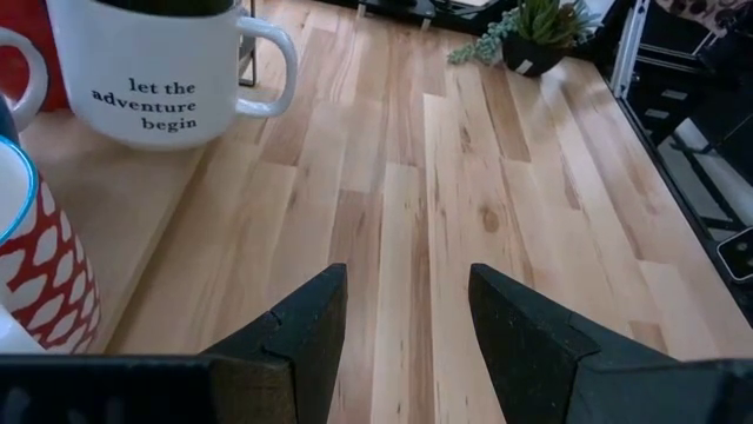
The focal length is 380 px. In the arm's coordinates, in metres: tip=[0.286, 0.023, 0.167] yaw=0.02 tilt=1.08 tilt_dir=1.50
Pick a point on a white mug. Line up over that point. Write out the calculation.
White mug: at (147, 64)
Where the gripper would land: below the picture
Gap right in the picture ≈ -0.133 m
Gap up in the picture ≈ 0.138 m
Picture right, in the arm's axes = (cos(yaw), sin(yaw)) = (cos(0.02), sin(0.02)) = (1.000, 0.020)
Picture up, in the arm's axes = (-sin(yaw), cos(yaw)) = (-0.020, 1.000)
Move = gap right · picture right + gap up · picture up = -0.133 · (1.000, 0.020) + 0.138 · (-0.020, 1.000) = (-0.136, 0.135) m
New position = tip + move = (0.286, 0.023) + (-0.136, 0.135) = (0.150, 0.158) m
Distance to move = √((-0.136)² + 0.135²) = 0.192 m
Lined up before moving (within 0.02 m)? 0.192 ≥ 0.02, so no
